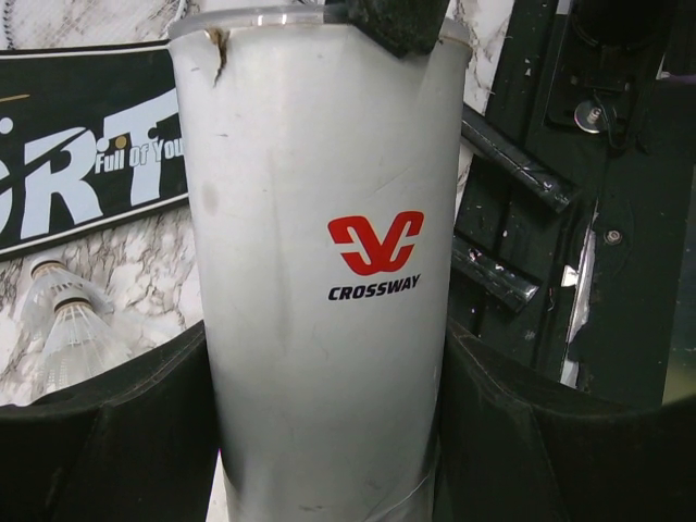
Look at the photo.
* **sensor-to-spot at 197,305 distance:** 35.3 cm
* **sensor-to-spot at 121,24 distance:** 45.1 cm
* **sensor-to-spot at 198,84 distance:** 7.6 cm
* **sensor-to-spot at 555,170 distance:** 33.0 cm
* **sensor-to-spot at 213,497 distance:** 31.0 cm
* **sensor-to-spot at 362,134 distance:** 7.4 cm
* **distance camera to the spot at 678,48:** 33.8 cm
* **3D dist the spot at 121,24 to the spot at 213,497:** 47.5 cm
